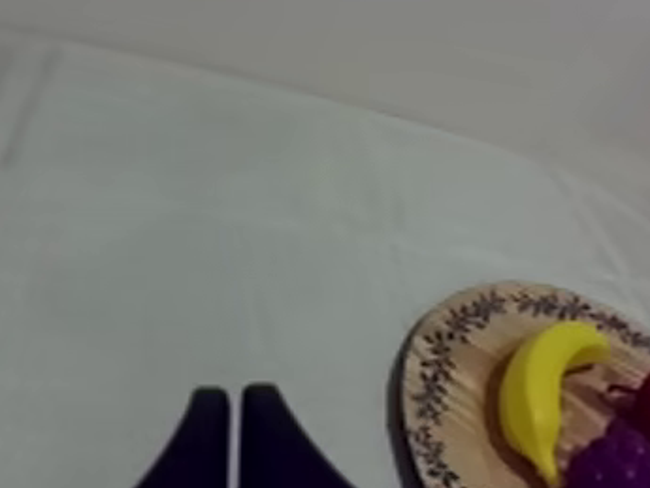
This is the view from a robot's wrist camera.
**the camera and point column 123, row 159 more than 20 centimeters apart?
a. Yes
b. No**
a

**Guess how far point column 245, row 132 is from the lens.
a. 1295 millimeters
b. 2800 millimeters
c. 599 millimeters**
c

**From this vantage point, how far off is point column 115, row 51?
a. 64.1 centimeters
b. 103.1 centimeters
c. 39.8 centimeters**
a

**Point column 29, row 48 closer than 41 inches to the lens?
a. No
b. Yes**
b

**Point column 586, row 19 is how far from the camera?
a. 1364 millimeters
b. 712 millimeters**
b

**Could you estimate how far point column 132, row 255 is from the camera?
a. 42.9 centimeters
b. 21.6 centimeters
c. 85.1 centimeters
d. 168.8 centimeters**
a

